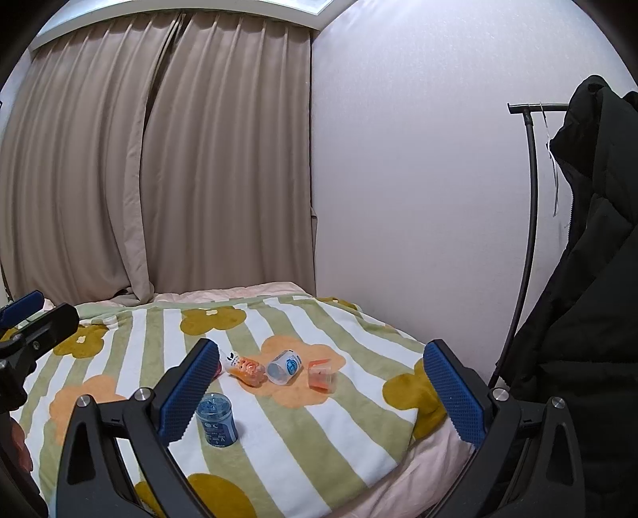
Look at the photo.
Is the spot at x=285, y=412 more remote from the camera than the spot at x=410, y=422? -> Yep.
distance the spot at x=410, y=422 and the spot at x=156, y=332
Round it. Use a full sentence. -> Taking depth into account, the spot at x=410, y=422 and the spot at x=156, y=332 are 77 centimeters apart.
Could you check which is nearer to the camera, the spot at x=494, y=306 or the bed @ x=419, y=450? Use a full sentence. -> Out of the spot at x=494, y=306 and the bed @ x=419, y=450, closest to the camera is the bed @ x=419, y=450.
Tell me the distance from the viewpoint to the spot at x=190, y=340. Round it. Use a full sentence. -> The spot at x=190, y=340 has a depth from the camera of 66 centimeters.
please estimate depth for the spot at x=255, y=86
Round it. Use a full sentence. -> From where the picture was taken, the spot at x=255, y=86 is about 99 centimeters away.
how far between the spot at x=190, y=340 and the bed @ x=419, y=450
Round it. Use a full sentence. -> A string stretched from the spot at x=190, y=340 to the bed @ x=419, y=450 would measure 68 centimeters.
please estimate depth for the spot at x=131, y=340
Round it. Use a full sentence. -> The estimated depth of the spot at x=131, y=340 from the camera is 60 centimeters.
